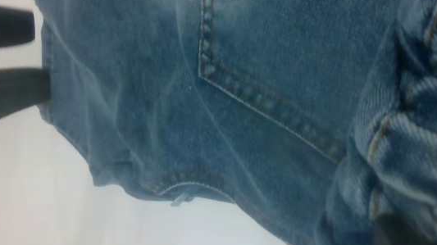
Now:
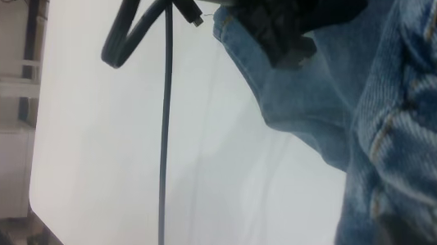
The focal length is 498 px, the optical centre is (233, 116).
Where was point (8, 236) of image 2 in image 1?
out of view
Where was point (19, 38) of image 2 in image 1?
out of view
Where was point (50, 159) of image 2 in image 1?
out of view
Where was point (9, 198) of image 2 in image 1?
out of view
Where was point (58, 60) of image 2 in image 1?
out of view
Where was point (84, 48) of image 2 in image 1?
out of view
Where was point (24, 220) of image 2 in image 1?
out of view
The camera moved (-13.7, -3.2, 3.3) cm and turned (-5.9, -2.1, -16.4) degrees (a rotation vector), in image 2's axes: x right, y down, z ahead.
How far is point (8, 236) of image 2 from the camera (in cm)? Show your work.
Same point in image 1: out of view, so can't triangulate
Depth ≈ 281.0 cm
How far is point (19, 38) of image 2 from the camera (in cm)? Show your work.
Same point in image 1: out of view, so can't triangulate
Depth ≈ 307.4 cm
